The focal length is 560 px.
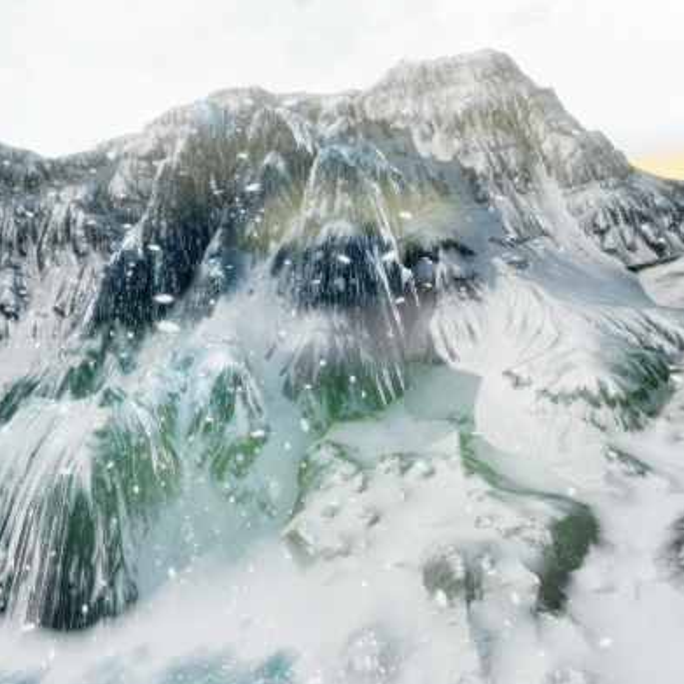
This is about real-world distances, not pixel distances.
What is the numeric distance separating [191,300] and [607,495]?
680 centimetres

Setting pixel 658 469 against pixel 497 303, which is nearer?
pixel 658 469

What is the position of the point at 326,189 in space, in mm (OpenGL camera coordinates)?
(-295, 2911, -10246)

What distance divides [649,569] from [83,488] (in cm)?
504

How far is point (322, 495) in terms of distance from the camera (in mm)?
6229

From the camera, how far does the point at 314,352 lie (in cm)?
813

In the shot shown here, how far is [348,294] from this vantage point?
8.95 m

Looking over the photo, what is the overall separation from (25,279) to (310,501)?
9372 millimetres

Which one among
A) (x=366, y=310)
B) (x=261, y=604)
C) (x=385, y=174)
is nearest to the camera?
(x=261, y=604)

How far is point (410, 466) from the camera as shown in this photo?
6.38 metres

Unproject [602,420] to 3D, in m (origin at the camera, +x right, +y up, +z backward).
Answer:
(3.08, -0.88, -6.77)

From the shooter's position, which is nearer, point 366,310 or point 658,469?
point 658,469

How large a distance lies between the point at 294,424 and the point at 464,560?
306 centimetres

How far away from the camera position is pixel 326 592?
17.3 ft

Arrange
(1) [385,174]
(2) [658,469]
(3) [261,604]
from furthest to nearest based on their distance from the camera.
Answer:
(1) [385,174] → (2) [658,469] → (3) [261,604]

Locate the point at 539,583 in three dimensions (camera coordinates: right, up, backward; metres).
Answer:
(1.56, -1.85, -4.71)

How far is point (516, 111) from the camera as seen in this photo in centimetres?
1204

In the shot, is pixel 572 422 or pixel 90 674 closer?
pixel 90 674

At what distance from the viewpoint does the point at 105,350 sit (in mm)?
9110

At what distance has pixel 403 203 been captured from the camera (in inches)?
438

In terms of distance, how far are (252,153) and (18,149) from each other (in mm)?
6450

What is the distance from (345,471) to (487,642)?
236cm

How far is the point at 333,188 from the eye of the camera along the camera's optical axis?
33.5 feet
